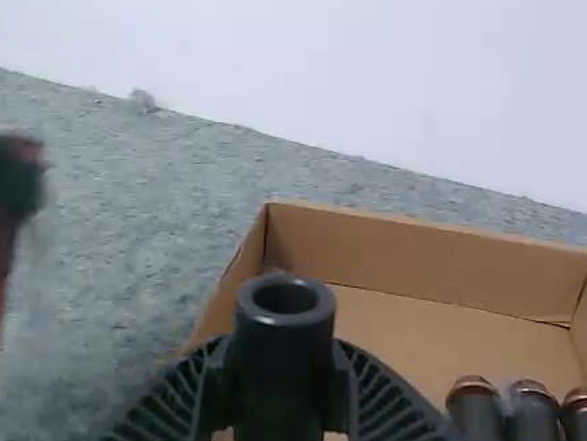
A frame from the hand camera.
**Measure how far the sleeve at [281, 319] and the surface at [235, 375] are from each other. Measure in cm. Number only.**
1.7

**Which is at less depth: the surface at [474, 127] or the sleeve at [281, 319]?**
sleeve at [281, 319]

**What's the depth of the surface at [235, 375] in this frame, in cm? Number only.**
10.9

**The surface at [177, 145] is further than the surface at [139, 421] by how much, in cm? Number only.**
35.6

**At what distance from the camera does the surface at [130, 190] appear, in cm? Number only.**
38.2

